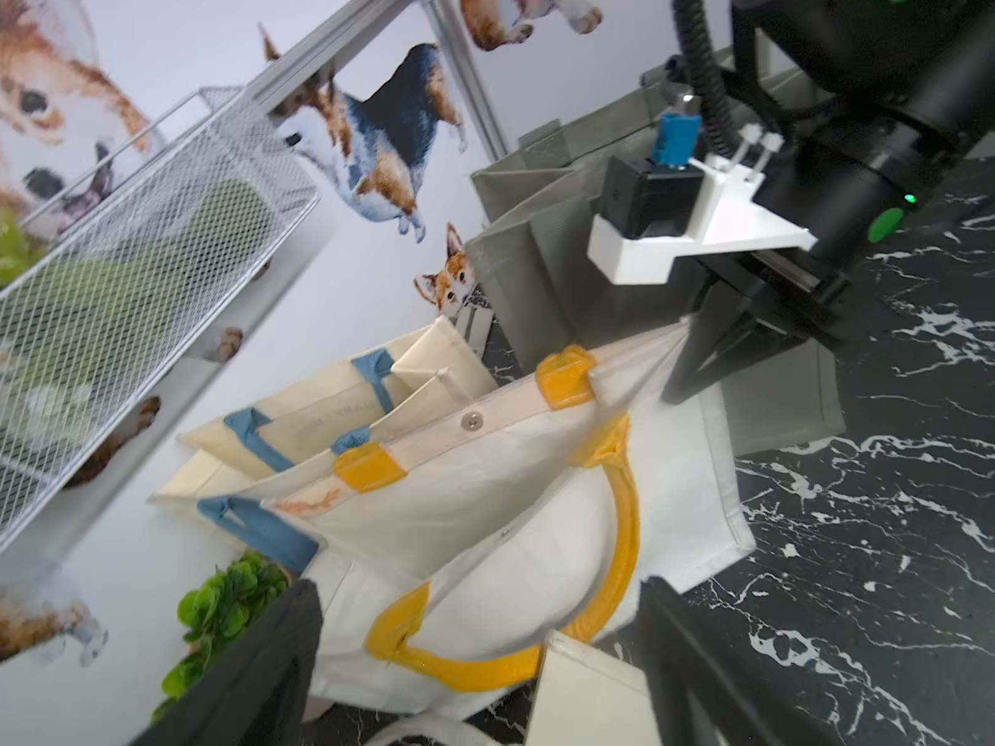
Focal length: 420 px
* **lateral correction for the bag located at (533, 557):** right
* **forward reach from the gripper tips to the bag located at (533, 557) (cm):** 14
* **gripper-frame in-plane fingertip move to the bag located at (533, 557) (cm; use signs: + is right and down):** 4, 16
